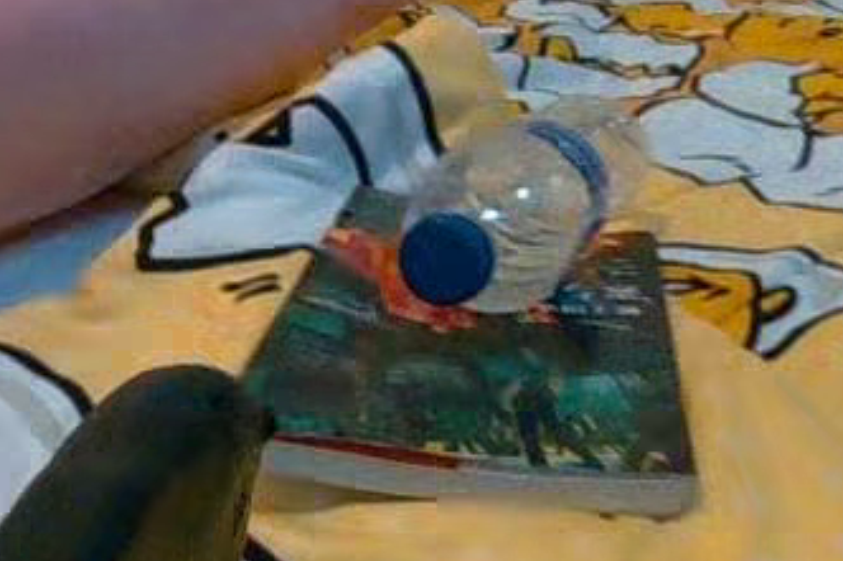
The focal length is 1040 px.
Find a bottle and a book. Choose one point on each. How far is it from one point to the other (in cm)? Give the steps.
Bottle: at (514, 201), depth ≈ 35.4 cm
Book: at (397, 394), depth ≈ 33.5 cm
Difference in the image plane ≈ 7.5 cm
Depth difference = 35.4 - 33.5 = 1.9 cm
Total distance = sqrt(difference in the image plane^2 + depth difference^2) = sqrt(7.5^2 + 1.9^2) = 7.7 cm
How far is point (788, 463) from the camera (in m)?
0.33
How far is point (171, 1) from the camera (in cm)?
43.9
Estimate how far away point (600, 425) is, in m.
0.33
